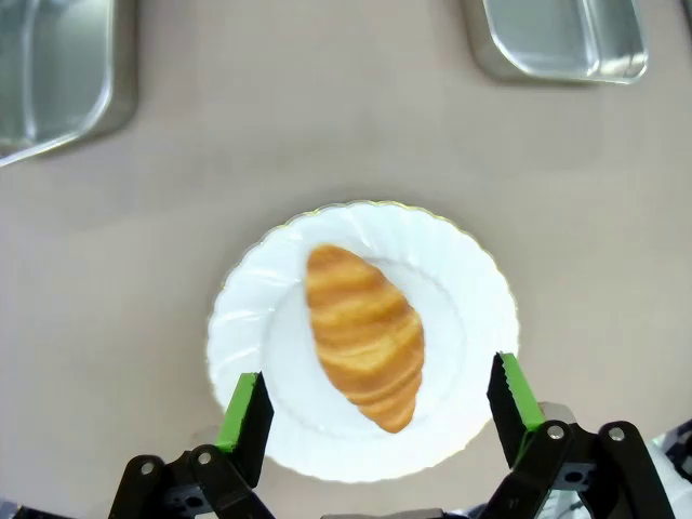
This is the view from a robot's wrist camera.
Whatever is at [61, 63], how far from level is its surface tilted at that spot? Approx. 1°
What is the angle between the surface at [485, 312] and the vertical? Approx. 83°
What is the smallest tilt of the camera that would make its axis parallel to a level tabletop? Approx. 77°
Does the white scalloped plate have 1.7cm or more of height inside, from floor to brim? Nope
